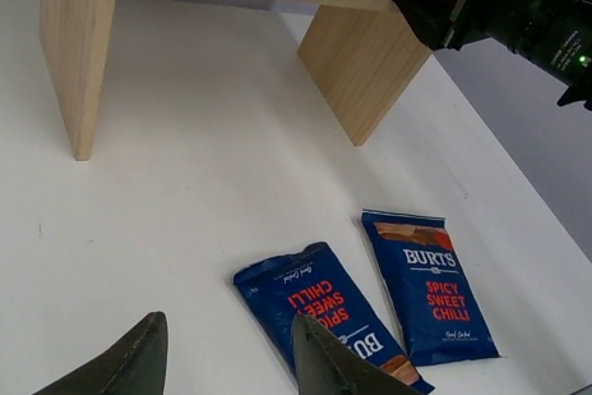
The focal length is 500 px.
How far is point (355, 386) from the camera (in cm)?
9.1
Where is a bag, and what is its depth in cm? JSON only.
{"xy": [444, 325], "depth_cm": 54.7}
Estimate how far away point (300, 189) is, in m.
0.615
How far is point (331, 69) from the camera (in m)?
0.717
